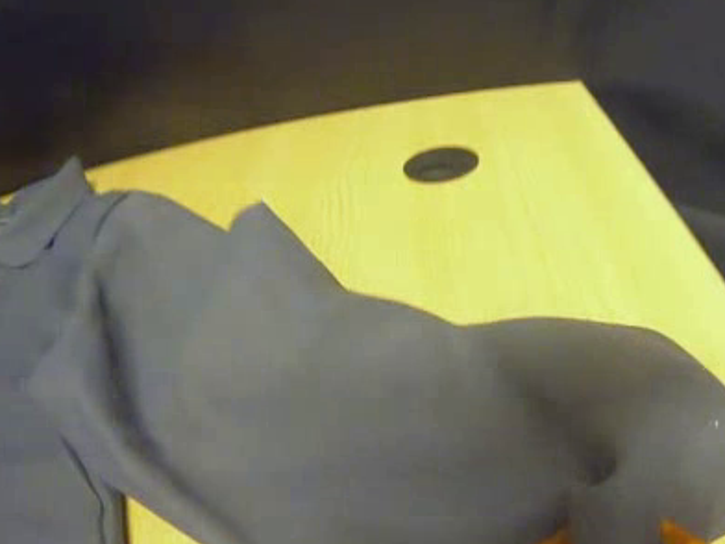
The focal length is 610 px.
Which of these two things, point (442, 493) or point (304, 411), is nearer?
point (442, 493)

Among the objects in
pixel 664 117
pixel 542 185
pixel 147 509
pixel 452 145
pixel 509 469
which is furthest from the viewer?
pixel 664 117

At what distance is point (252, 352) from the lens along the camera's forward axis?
0.272 meters

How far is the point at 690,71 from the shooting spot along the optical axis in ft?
1.544

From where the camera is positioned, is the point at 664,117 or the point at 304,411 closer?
the point at 304,411

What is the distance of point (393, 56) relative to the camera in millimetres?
494

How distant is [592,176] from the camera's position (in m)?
0.365

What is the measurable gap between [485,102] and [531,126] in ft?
0.242

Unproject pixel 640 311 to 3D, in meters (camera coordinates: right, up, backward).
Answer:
(0.132, -0.022, -0.260)

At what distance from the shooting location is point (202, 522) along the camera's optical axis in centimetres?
21.2

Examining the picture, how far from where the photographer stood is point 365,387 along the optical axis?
0.242m

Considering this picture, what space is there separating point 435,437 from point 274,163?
1.064 ft

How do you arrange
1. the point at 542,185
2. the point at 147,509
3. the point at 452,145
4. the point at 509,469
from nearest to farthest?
the point at 509,469 → the point at 147,509 → the point at 542,185 → the point at 452,145

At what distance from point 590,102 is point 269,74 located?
28.6 centimetres

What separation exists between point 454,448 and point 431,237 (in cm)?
16.3

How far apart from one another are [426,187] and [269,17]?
22.7 centimetres

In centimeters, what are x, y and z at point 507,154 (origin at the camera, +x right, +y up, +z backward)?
(10.1, 9.6, -41.0)

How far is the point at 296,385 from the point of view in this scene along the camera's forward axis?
0.252 meters

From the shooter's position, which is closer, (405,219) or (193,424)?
(193,424)

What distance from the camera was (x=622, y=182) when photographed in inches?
13.93

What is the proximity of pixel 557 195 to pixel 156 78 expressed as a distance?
37.7 cm

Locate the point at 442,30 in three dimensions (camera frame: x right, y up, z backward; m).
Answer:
(0.053, 0.233, -0.473)

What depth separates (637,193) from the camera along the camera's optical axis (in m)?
0.342
